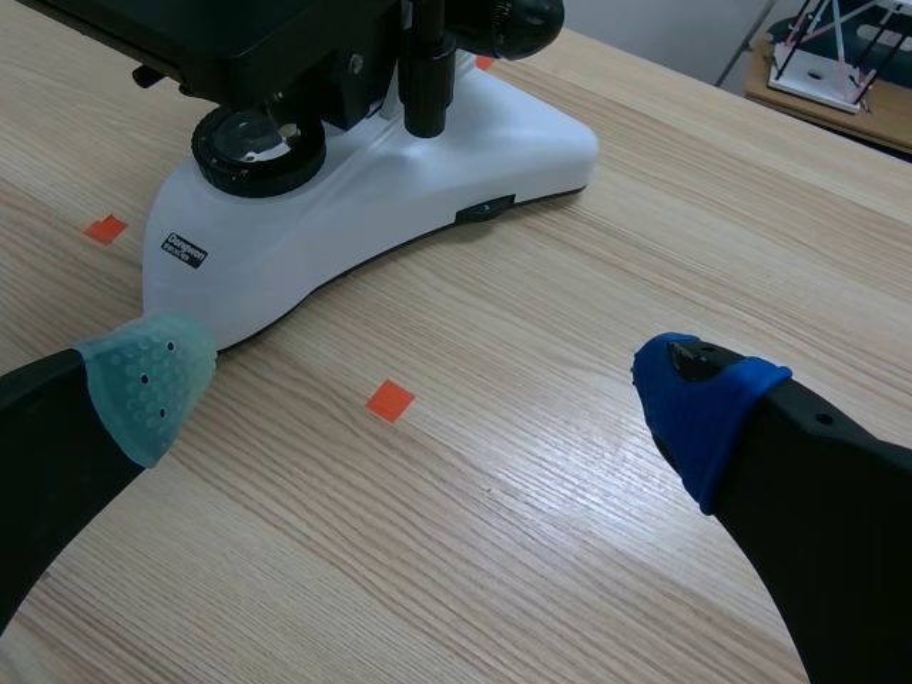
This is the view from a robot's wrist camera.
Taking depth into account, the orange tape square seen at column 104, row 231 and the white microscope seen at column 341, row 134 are 172 mm apart.
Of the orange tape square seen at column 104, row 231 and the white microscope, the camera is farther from the orange tape square.
